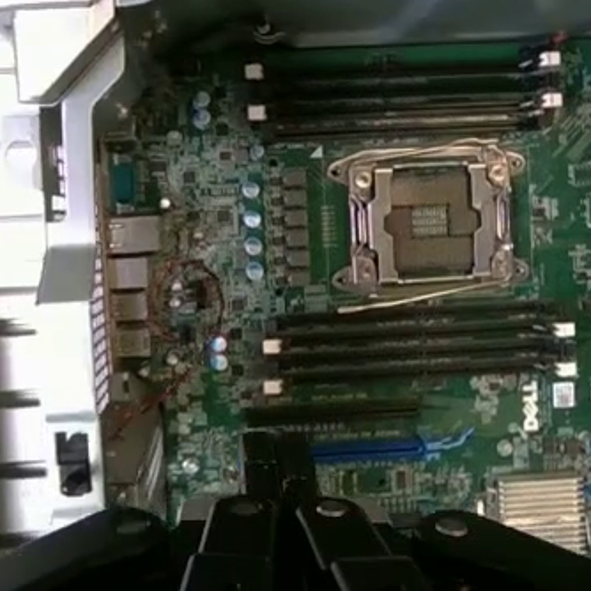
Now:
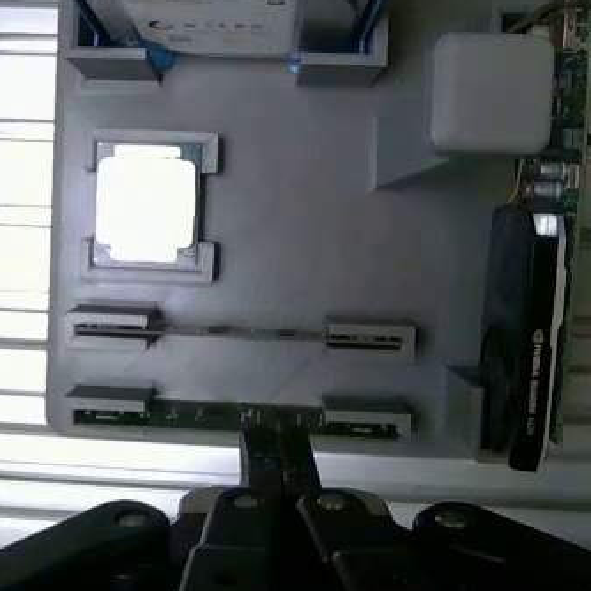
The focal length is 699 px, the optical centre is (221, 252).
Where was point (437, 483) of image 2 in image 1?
out of view
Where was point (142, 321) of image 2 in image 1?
out of view
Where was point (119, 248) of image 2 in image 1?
out of view
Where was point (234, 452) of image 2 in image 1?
out of view
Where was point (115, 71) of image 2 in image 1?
out of view
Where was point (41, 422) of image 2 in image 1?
out of view
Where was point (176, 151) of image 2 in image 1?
out of view
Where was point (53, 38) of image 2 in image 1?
out of view
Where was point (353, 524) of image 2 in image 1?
on the gripper
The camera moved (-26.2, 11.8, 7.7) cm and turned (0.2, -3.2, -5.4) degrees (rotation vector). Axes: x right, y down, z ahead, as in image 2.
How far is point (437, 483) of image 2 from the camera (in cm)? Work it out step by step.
Same point in image 1: out of view, so can't triangulate
Depth by eye ≈ 31.4 cm
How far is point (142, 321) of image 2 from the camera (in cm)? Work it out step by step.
Same point in image 1: out of view, so can't triangulate
Depth by eye ≈ 28.8 cm
